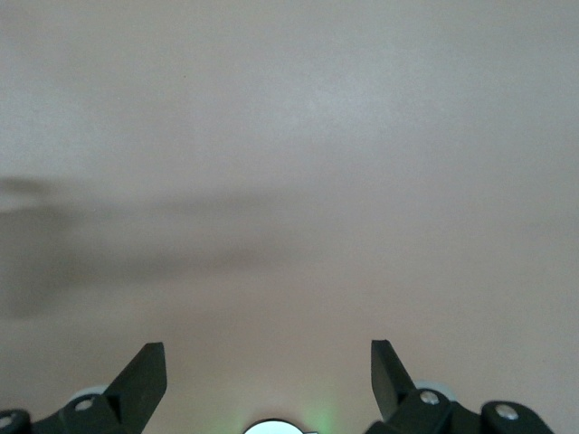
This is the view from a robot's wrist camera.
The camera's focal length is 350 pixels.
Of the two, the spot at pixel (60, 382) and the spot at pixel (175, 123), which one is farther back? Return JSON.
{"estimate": "spot at pixel (60, 382)"}
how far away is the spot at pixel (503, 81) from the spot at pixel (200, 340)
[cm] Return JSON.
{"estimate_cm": 71.0}
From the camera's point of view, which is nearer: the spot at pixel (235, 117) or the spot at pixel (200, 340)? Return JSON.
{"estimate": "spot at pixel (235, 117)"}
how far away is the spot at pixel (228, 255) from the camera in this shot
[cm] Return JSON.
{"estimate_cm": 63.8}
